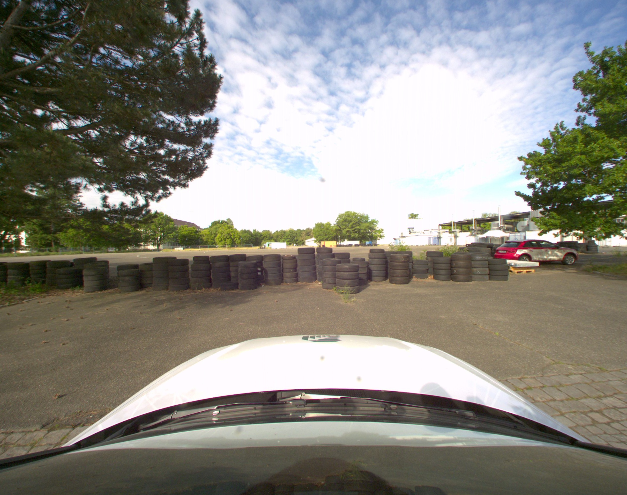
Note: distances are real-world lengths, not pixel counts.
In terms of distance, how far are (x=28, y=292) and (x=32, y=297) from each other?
144 centimetres

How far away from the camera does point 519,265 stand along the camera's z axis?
10.4 meters

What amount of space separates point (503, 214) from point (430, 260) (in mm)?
58758

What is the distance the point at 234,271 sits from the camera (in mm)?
8596

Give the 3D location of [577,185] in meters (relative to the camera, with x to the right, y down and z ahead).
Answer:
(10.26, -2.36, 9.28)

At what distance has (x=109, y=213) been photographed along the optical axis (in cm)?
1052

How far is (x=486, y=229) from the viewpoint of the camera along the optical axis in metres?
64.7

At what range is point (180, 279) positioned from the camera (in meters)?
8.19

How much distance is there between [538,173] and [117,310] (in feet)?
47.0

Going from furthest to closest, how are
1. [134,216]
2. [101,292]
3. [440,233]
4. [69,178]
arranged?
[440,233], [134,216], [101,292], [69,178]

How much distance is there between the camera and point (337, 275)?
685 cm

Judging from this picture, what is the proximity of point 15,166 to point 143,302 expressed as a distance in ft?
12.6

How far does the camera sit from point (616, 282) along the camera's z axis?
7810 millimetres

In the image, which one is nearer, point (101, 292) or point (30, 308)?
point (30, 308)

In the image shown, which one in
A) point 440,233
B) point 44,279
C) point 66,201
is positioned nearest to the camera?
point 66,201

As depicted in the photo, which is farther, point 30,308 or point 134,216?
point 134,216

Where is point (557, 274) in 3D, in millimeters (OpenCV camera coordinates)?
(10150, 1173, 9954)

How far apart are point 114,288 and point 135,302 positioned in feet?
11.3

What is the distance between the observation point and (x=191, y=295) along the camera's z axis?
727cm

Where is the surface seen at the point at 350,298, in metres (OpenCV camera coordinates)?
(0.86, 1.34, 6.15)

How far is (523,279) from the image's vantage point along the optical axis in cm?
887

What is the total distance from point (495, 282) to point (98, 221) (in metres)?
16.8

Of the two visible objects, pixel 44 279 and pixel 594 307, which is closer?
pixel 594 307
